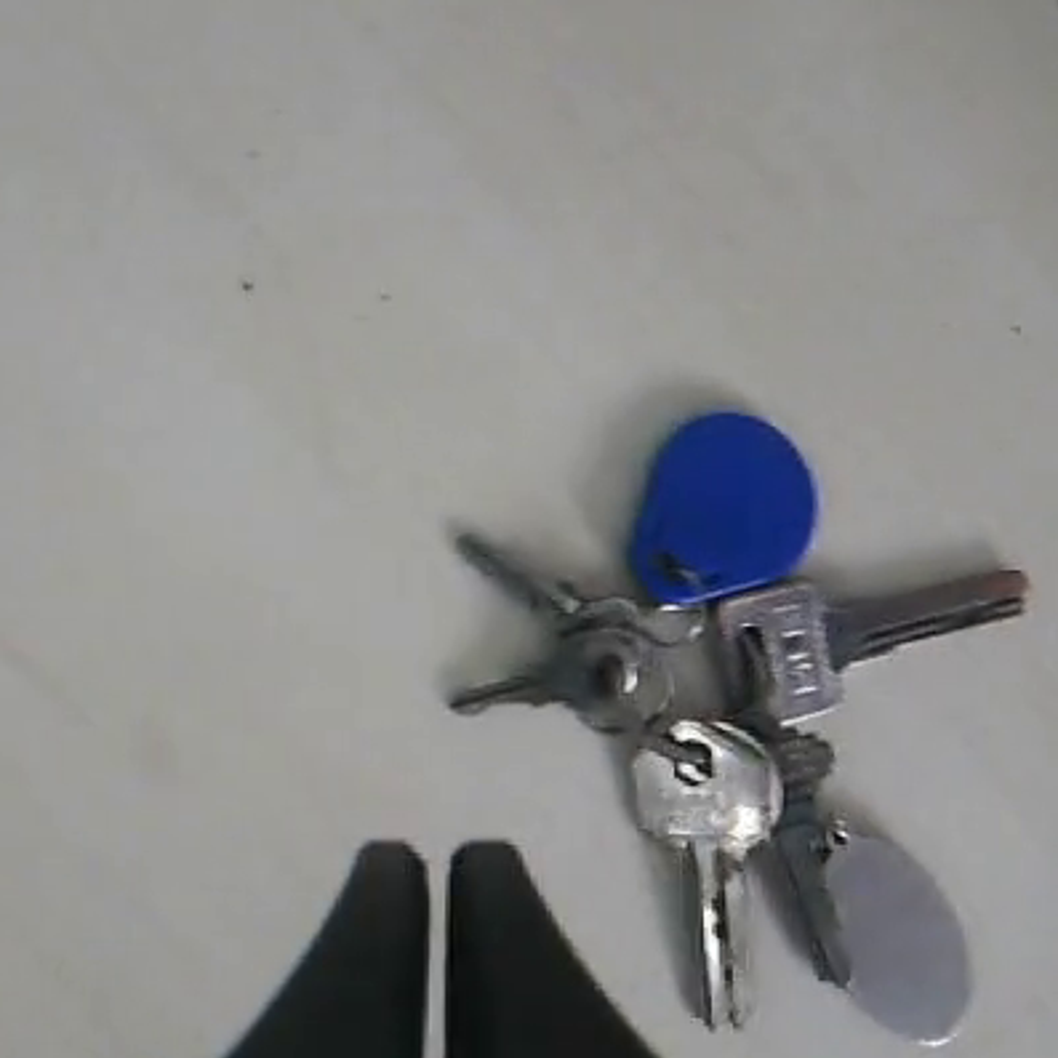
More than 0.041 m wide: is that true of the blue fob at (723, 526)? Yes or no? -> no
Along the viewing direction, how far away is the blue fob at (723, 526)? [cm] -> Depth: 23.1 cm.
